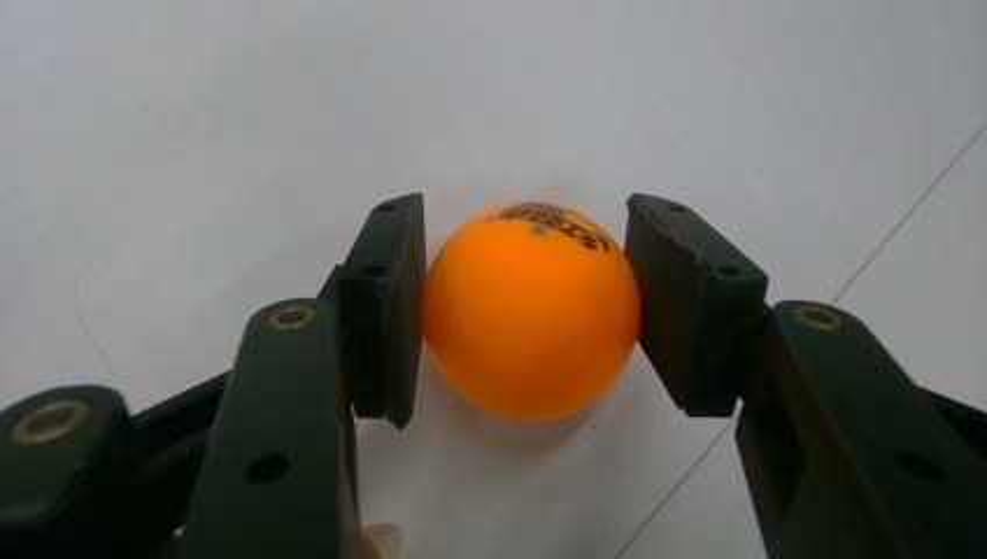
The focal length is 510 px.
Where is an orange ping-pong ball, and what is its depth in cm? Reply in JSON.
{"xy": [529, 320], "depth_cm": 7.9}
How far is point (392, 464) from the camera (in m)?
0.102
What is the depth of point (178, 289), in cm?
10.6
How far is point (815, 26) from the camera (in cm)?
15.6
